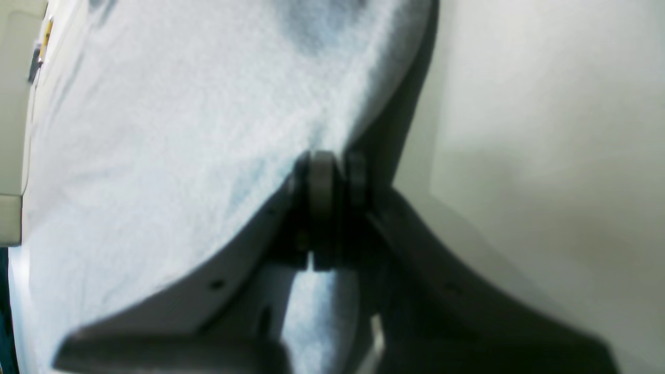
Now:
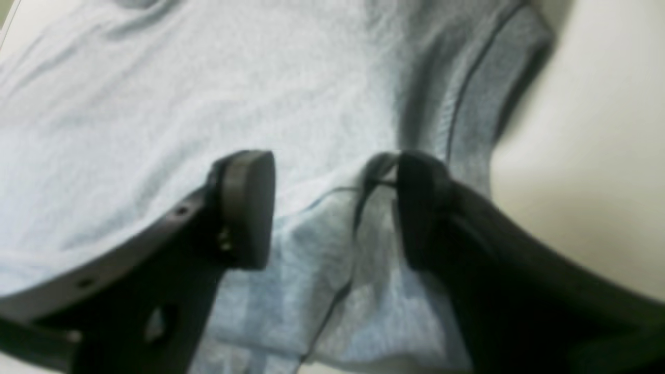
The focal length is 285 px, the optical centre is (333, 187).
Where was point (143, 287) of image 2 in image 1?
on the gripper
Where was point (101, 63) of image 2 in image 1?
[93, 121]
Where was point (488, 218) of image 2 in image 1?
on the gripper
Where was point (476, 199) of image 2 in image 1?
on the gripper
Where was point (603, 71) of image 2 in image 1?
out of view
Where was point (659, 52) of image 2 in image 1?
out of view
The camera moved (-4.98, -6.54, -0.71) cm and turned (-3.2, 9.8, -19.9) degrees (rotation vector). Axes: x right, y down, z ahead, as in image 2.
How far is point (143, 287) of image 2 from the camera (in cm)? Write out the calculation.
Match in image 1: it moves with the camera, so can't triangulate
Estimated depth ≈ 6.0 cm
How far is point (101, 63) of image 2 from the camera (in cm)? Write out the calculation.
Match in image 1: (93, 121)
Lens distortion: small
With the camera's turn undone = (93, 121) rotated by (3.2, -9.8, 19.9) degrees = (38, -13)
Disparity in y = -13 - 63 = -76 px
Pixels from centre = -13 - 187 = -200 px
Depth = (focal length · move down - pixels from centre · move ahead) / disparity = (285 · (-6.54) - (-200) · (-0.71)) / (-76) = (-1863.9 - 142) / (-76) = -2005.9 / (-76) = 26.4 cm
